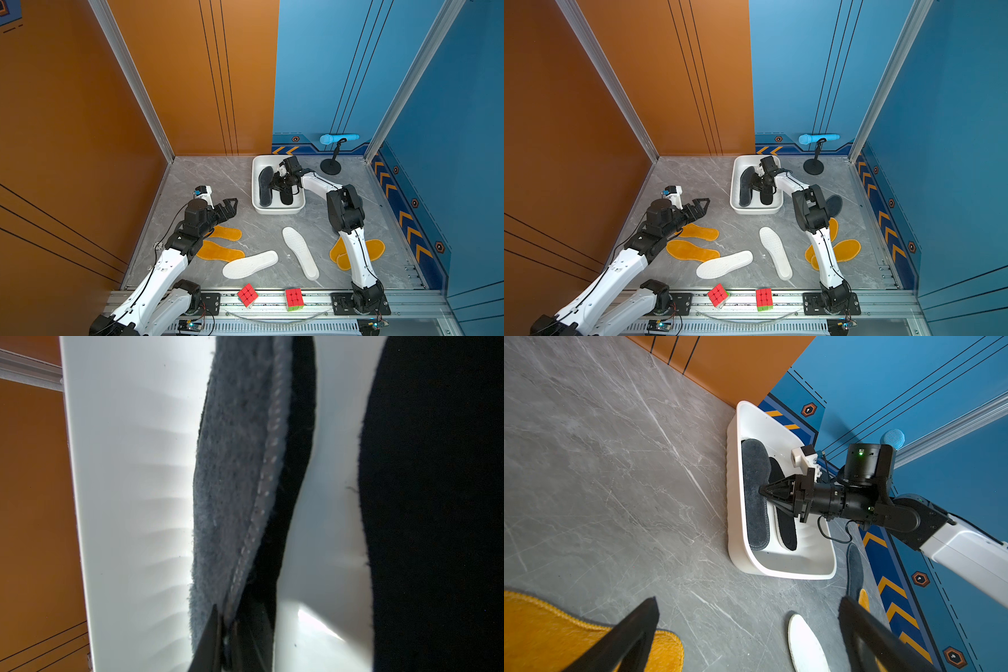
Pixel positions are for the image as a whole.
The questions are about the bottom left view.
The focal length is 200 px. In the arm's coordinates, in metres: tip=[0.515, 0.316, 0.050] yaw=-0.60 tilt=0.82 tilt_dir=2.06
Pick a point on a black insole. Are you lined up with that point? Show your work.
Black insole: pixel (437, 483)
Spot straight below the gripper: (255, 595)
Offset right in the image ≈ 0.065 m
Offset up in the image ≈ 0.060 m
Image right, in the arm's axes = (cos(yaw), sin(yaw)) = (cos(-0.60), sin(-0.60)) = (0.825, -0.565)
Image up, in the arm's axes = (-sin(yaw), cos(yaw)) = (0.565, 0.825)
Move = offset right × image right + offset up × image up = 0.065 × (0.825, -0.565) + 0.060 × (0.565, 0.825) = (0.088, 0.013) m
Target = tip + move = (0.515, 0.316) + (0.088, 0.013) = (0.603, 0.329) m
Length of the move = √(0.088² + 0.013²) = 0.089 m
Lined up (within 0.02 m)? 0.089 ≥ 0.02, so no
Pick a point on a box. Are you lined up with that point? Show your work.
Box: pixel (134, 483)
Spot straight below the gripper: (255, 595)
Offset right in the image ≈ -0.073 m
Offset up in the image ≈ 0.059 m
Image right, in the arm's axes = (cos(yaw), sin(yaw)) = (cos(-0.60), sin(-0.60)) = (0.825, -0.565)
Image up, in the arm's axes = (-sin(yaw), cos(yaw)) = (0.565, 0.825)
Move = offset right × image right + offset up × image up = -0.073 × (0.825, -0.565) + 0.059 × (0.565, 0.825) = (-0.027, 0.090) m
Target = tip + move = (0.515, 0.316) + (-0.027, 0.090) = (0.488, 0.406) m
Length of the move = √((-0.027)² + 0.090²) = 0.094 m
Lined up (within 0.02 m)? 0.094 ≥ 0.02, so no
